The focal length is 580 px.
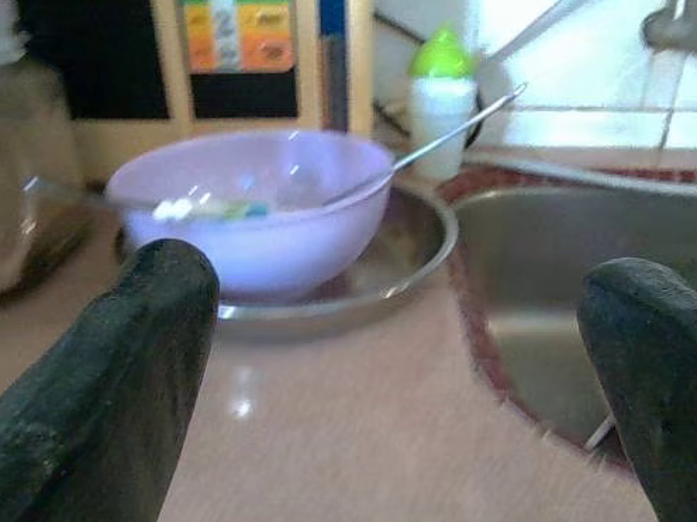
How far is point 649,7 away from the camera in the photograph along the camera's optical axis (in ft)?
1.57

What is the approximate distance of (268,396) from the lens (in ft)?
0.77

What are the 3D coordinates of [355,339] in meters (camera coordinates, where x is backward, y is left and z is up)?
(-0.268, -0.003, -0.037)

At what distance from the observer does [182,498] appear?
19.2 centimetres

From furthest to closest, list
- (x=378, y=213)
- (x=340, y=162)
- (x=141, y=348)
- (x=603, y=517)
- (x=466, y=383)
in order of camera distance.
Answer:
(x=340, y=162), (x=378, y=213), (x=466, y=383), (x=603, y=517), (x=141, y=348)

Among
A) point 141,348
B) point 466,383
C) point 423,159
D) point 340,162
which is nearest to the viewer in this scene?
point 141,348

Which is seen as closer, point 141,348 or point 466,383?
point 141,348

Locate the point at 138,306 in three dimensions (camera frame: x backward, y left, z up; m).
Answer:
(-0.077, 0.028, -0.006)

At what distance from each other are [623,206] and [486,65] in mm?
170

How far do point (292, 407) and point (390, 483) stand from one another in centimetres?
5.3

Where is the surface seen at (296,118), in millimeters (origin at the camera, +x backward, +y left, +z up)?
(-371, 34, 93)

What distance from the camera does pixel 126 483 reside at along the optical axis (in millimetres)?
67

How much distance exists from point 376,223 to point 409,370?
0.254ft

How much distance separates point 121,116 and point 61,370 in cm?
34.5

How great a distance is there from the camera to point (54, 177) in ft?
1.03

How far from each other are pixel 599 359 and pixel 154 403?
0.229 ft

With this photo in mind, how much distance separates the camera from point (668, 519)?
75 mm

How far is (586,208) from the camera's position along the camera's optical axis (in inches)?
18.36

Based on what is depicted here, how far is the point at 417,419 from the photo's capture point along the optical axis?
0.22m

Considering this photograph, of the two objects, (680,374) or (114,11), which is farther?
(114,11)

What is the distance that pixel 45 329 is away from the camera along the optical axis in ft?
0.92

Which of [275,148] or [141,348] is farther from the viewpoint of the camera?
[275,148]

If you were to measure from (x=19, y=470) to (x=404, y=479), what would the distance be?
0.16m
